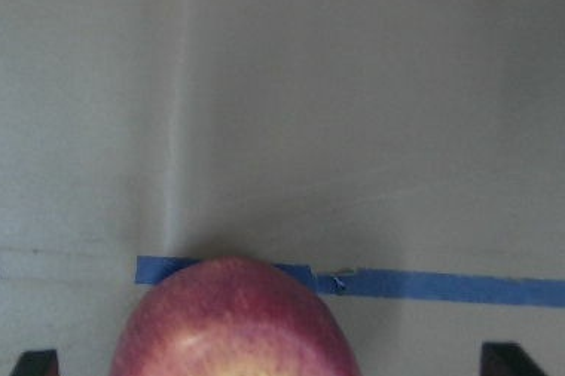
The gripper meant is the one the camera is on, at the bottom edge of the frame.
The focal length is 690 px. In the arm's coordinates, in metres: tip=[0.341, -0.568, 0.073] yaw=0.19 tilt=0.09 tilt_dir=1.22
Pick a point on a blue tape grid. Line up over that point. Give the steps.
Blue tape grid: pixel (362, 283)
Spot straight below the gripper: (254, 323)
Error right in the image ≈ 0.043 m
Error up in the image ≈ -0.005 m (measured in the arm's xy plane; from this camera angle, the point appears above the landing spot)
Image right, in the arm's axes = (cos(yaw), sin(yaw)) = (cos(0.19), sin(0.19)) = (0.982, 0.189)
Image up, in the arm's axes = (-sin(yaw), cos(yaw)) = (-0.189, 0.982)
Move = error right × image right + error up × image up = 0.043 × (0.982, 0.189) + (-0.005) × (-0.189, 0.982) = (0.043, 0.003) m
New position = tip + move = (0.341, -0.568) + (0.043, 0.003) = (0.384, -0.565) m
Distance to move = √(0.043² + 0.003²) = 0.043 m
Already lined up (within 0.02 m)? 0.043 ≥ 0.02, so no
